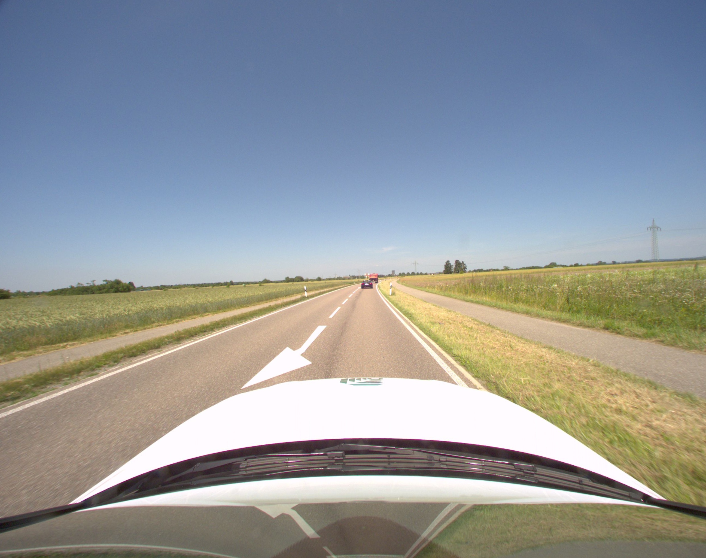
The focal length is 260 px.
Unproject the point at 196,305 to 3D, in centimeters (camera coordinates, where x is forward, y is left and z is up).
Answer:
(1825, 1117, -193)

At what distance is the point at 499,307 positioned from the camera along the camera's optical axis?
46.8 feet

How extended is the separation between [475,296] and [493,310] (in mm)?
6601

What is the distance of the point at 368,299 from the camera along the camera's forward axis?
63.6 feet

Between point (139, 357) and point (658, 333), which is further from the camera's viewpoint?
point (658, 333)

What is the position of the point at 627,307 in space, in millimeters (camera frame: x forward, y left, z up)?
(9532, -9727, -1080)

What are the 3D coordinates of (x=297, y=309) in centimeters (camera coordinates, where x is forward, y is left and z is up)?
(1342, 309, -163)

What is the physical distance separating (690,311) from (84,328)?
830 inches

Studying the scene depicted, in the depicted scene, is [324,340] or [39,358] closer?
[324,340]

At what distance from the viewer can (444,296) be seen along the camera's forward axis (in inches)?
951

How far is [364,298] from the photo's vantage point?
799 inches

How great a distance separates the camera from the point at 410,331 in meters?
7.54

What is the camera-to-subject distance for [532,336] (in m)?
7.64

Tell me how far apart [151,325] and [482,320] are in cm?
1545

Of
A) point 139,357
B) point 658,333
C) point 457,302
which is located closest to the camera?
point 139,357

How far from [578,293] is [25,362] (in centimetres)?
2282

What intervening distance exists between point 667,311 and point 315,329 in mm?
11340

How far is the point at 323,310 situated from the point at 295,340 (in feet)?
20.6

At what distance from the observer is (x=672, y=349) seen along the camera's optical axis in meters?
5.93

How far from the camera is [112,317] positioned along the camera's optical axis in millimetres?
12573

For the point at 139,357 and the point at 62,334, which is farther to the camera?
the point at 62,334

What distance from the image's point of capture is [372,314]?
36.5ft

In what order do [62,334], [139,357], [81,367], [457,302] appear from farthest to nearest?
[457,302]
[62,334]
[139,357]
[81,367]
